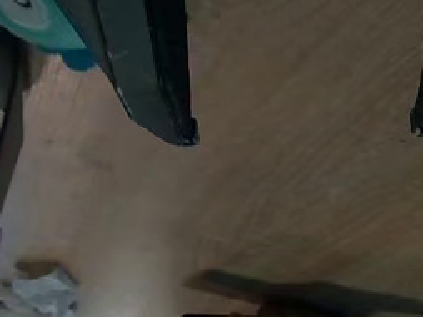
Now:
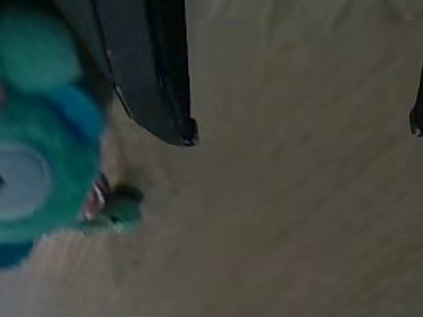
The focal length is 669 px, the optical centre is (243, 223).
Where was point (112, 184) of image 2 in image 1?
hidden
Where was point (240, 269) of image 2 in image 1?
[264, 88]
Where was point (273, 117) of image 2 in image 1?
out of view
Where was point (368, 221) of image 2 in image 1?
[372, 45]
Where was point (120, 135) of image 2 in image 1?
out of view
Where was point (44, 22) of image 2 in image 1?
out of view
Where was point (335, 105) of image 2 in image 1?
out of view
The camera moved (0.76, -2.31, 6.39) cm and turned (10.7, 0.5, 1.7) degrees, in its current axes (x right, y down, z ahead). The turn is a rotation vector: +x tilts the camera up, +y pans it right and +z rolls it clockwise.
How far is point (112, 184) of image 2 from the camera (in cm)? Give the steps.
Match in image 1: hidden, so can't triangulate
Depth by eye ≈ 23.5 cm
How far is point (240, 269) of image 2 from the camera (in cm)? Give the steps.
Match in image 1: (264, 88)
Lens distortion: small
Without the rotation = (264, 88) rotated by (-10.7, -0.5, -1.7) degrees = (256, 214)
Shift in y = 214 - 269 = -55 px
Pixels from centre = 214 - 223 = -9 px
Depth = (focal length × move down - pixels from centre × move ahead) / shift = (669 × (-2.31) - (-9) × 6.39) / (-55) = (-1545.39 - (-57.51)) / (-55) = -1487.88 / (-55) = 27.1 cm
